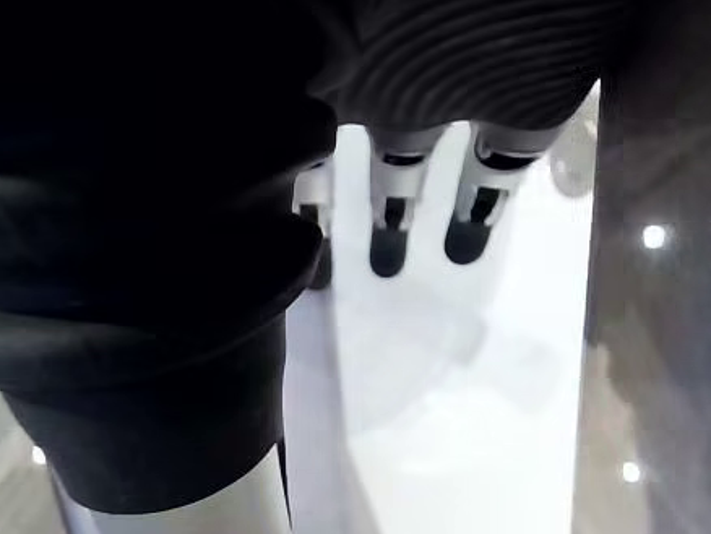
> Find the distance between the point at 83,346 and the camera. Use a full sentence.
The point at 83,346 appears at a camera distance of 5.6 cm.
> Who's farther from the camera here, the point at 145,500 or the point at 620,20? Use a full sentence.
Given the point at 145,500 and the point at 620,20, the farther one from the lens is the point at 620,20.
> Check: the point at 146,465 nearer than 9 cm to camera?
yes
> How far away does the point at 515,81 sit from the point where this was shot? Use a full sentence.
The distance between the lens and the point at 515,81 is 9.4 cm.
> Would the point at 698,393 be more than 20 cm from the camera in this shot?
no
